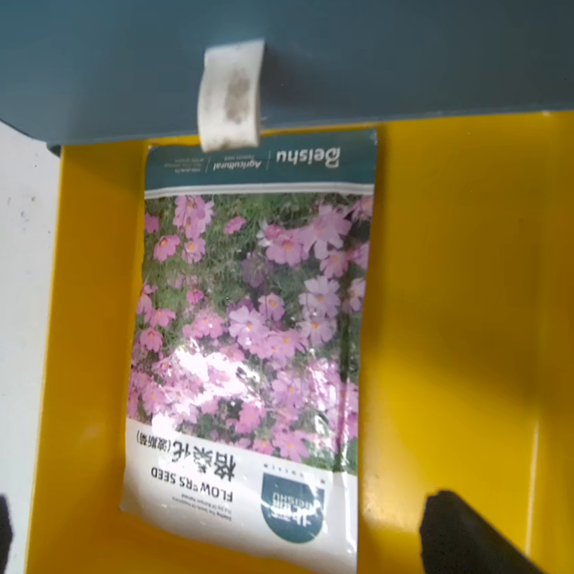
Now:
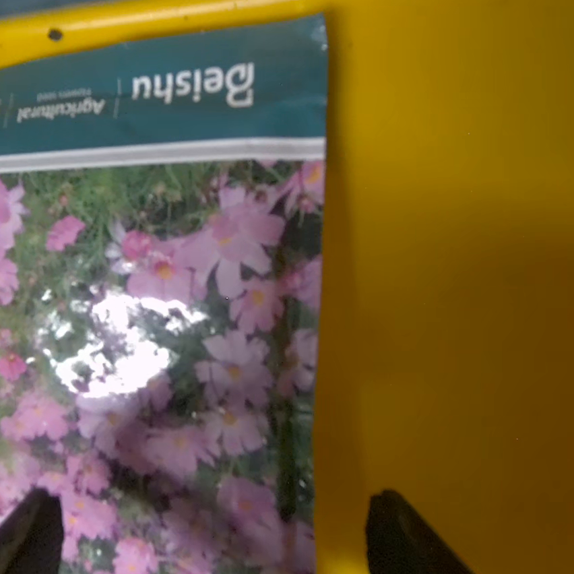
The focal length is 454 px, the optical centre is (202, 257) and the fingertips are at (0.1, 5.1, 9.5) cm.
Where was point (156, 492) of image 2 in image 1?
[270, 368]
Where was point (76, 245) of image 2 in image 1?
[240, 231]
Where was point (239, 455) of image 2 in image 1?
[319, 345]
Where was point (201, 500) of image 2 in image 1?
[295, 373]
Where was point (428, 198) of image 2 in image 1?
[427, 220]
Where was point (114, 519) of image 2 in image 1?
[242, 386]
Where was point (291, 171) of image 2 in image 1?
[356, 199]
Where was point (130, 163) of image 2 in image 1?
[273, 191]
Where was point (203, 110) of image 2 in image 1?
[312, 168]
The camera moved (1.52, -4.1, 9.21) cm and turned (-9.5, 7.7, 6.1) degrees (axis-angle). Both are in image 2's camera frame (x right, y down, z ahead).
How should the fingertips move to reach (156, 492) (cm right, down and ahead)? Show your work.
Match in image 1: (270, 368)
Lens distortion: small
With the camera's turn undone = (270, 368) rotated by (9.5, -7.7, -6.1) degrees = (215, 286)
Parallax in y = 286 - 492 = -206 px
Pixels from centre = 286 - 257 = 29 px
Depth = (focal length * move down - pixels from centre * move ahead) / parallax = (454 * (-4.1) - 29 * 9.21) / (-206) = (-1861.4 - 267.09) / (-206) = -2128.49 / (-206) = 10.3 cm
Right of the camera ~ -1.1 cm
Down from the camera ~ 5.0 cm
From the fingertips = (right, down, depth) - fingertips = (-1.1, 5.0, 10.3) - (0.1, 5.1, 9.5) = (-1.2, -0.1, 0.8) cm
Between the fingers? maybe
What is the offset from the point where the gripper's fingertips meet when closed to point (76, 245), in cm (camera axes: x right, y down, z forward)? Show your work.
Match in image 1: (240, 231)
Lens distortion: small
With the camera's turn undone = (240, 231) rotated by (9.5, -7.7, -6.1) degrees = (172, 153)
Parallax in x = 172 - 76 = 96 px
Pixels from centre = 172 - 202 = -30 px
Depth = (focal length * move right - pixels from centre * move ahead) / parallax = (454 * 1.52 - (-30) * 9.21) / 96 = (690.08 - (-276.3)) / 96 = 966.38 / 96 = 10.1 cm
Right of the camera = (x - centre x) * depth / focal length = (76 - 202) * 10.1 / 454 = -2.8 cm
Down from the camera = (y - centre y) * depth / focal length = (245 - 257) * 10.1 / 454 = -0.3 cm
From the fingertips = (right, down, depth) - fingertips = (-2.8, -0.3, 10.1) - (0.1, 5.1, 9.5) = (-2.9, -5.4, 0.6) cm
Between the fingers? no
